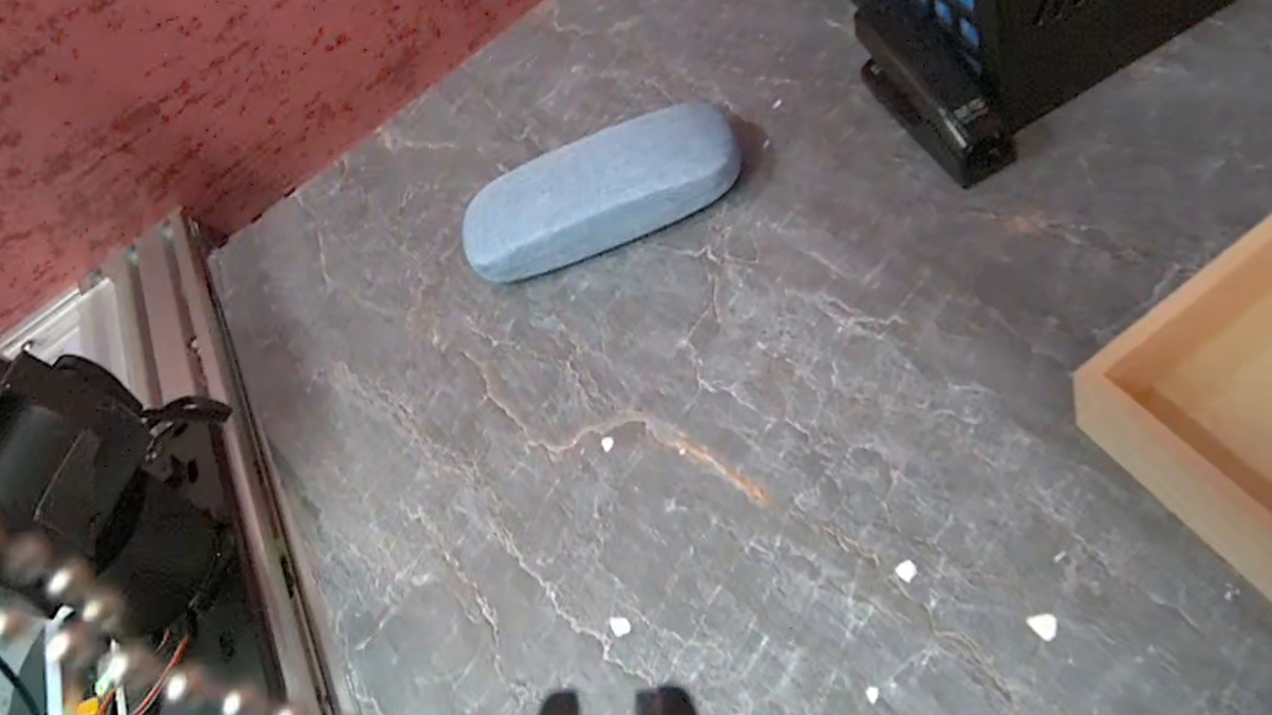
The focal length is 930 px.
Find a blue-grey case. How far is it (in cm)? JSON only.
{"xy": [598, 191], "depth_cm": 49.1}
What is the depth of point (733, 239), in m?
0.48
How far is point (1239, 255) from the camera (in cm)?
33.6
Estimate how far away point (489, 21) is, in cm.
75.7
